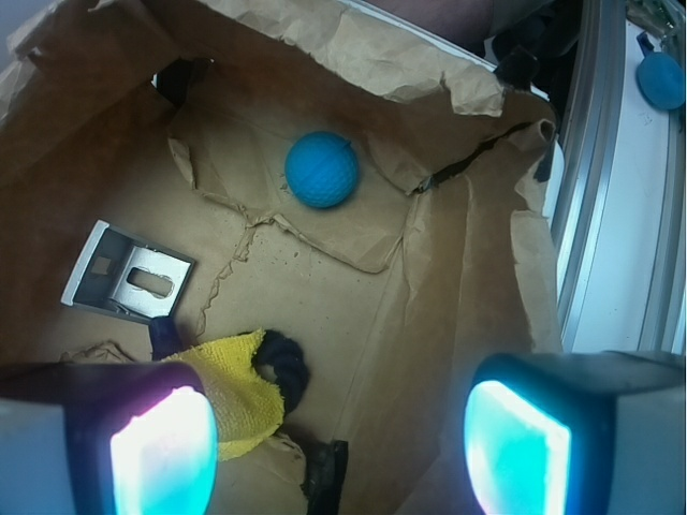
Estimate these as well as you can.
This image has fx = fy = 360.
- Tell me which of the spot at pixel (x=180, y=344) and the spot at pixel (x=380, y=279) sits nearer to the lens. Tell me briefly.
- The spot at pixel (x=180, y=344), by the look of it.
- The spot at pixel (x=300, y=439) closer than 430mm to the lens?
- yes
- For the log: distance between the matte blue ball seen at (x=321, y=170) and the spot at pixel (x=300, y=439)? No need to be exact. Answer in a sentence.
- My estimate is 149mm.
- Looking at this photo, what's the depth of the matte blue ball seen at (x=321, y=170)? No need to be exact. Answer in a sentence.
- It's roughly 187mm from the lens.
